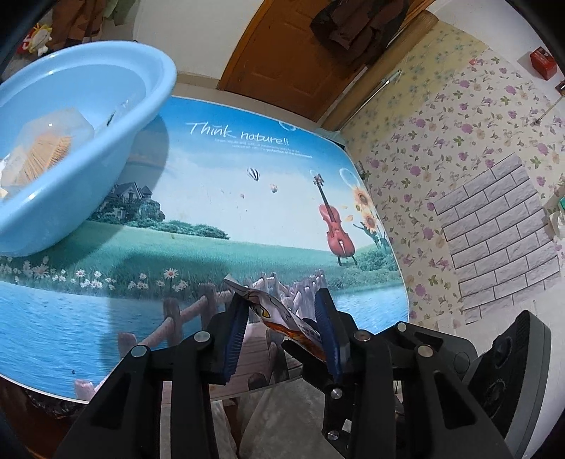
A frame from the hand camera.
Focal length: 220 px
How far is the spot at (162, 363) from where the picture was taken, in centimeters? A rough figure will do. 6 centimeters.
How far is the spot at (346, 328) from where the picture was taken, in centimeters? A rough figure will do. 8 centimeters.
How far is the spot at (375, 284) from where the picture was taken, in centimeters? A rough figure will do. 26 centimeters.
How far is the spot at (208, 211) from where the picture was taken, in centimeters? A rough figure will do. 19 centimeters.
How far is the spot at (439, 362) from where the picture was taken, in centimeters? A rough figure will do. 5 centimeters.
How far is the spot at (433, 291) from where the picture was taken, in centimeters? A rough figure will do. 92 centimeters.
